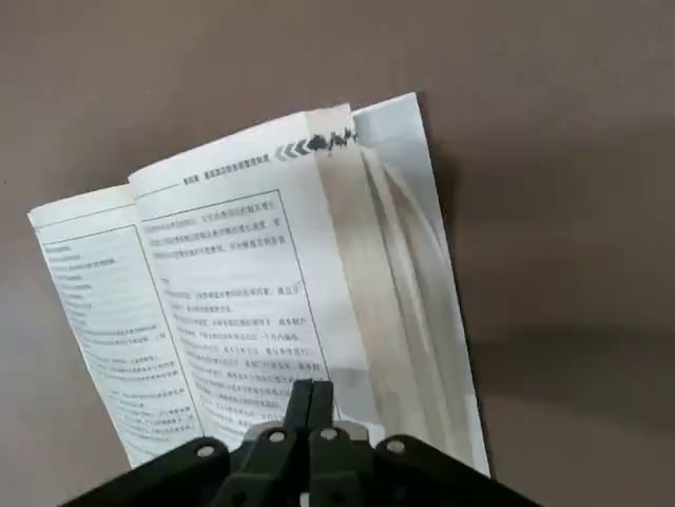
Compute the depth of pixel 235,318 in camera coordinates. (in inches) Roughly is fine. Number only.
7
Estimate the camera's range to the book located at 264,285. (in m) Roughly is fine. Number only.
0.17
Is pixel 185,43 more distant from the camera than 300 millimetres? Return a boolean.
False
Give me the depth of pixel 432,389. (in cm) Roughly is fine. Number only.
17
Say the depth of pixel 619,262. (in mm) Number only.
129
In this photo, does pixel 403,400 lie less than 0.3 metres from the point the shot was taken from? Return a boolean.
True
